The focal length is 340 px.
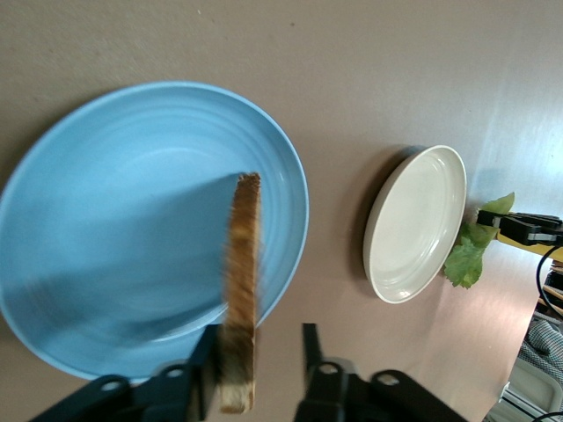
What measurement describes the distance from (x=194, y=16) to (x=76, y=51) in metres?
0.072

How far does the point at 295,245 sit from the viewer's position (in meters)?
0.295

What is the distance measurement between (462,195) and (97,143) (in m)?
0.445

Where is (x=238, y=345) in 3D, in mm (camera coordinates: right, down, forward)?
(-20, 56, 147)

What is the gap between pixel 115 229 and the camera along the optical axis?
0.683 feet

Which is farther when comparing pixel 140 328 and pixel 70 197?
pixel 140 328

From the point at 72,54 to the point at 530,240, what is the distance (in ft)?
1.822

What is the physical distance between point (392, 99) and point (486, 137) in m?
0.255

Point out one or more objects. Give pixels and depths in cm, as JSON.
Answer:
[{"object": "tan bread slice", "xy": [240, 290], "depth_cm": 14.9}, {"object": "blue plate", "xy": [115, 221], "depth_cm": 20.7}]

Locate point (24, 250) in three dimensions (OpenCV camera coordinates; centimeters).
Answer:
(-13.5, 1.8, 17.6)

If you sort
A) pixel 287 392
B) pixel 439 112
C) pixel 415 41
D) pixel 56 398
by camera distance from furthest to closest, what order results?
1. pixel 439 112
2. pixel 287 392
3. pixel 415 41
4. pixel 56 398

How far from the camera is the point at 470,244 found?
1.788ft

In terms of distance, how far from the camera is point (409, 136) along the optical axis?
38.8cm

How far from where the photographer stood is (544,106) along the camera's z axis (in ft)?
2.088

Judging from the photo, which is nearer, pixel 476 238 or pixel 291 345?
pixel 291 345

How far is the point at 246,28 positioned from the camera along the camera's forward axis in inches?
9.14

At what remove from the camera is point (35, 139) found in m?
0.178

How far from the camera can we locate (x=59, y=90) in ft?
0.584
